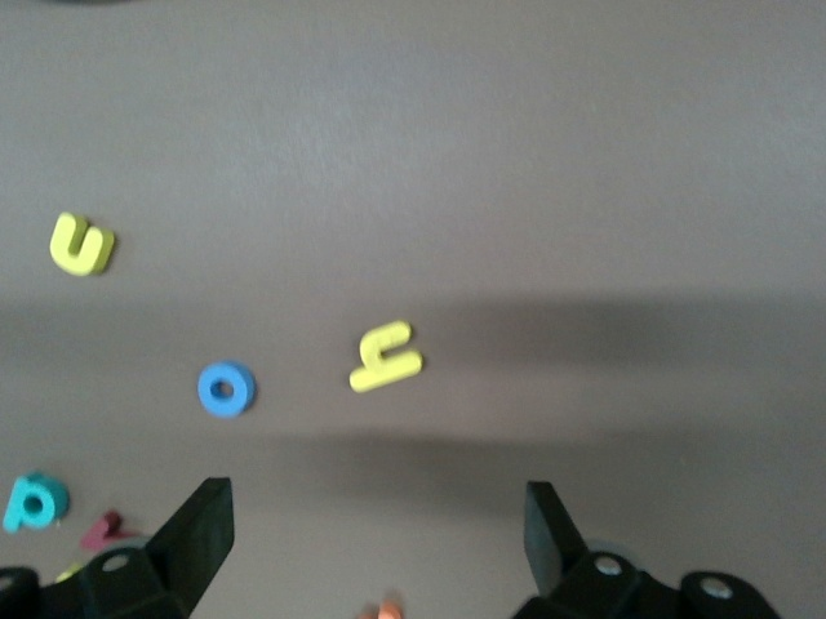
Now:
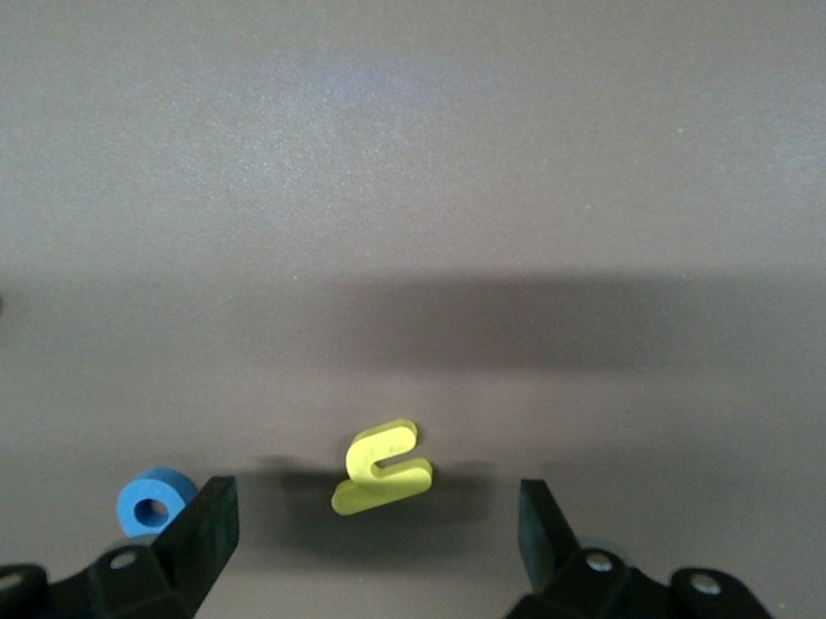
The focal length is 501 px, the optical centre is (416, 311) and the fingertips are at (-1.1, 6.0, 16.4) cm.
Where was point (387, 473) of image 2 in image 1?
[389, 361]
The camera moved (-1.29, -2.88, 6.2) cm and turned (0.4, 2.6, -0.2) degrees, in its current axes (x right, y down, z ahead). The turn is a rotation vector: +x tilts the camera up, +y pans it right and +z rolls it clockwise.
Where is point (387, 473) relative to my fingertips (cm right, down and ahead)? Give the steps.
In image 1: (389, 361)
Lens distortion: small
With the camera's turn undone = (389, 361) rotated by (-0.4, -2.6, 0.2) degrees = (366, 365)
Shift in y = 365 - 473 = -108 px
Pixels from centre = 365 - 311 = 54 px
Depth = (focal length * move down - pixels from centre * move ahead) / shift = (501 * (-2.88) - 54 * 6.2) / (-108) = (-1442.88 - 334.8) / (-108) = -1777.68 / (-108) = 16.5 cm
Right of the camera = (x - centre x) * depth / focal length = (387 - 416) * 16.5 / 501 = -1.0 cm
Down from the camera = (y - centre y) * depth / focal length = (473 - 311) * 16.5 / 501 = 5.3 cm
Offset = (right, down, depth) - fingertips = (-1.0, 5.3, 16.5) - (-1.1, 6.0, 16.4) = (0.1, -0.7, 0.1) cm
Is that point where the fingertips would close? yes
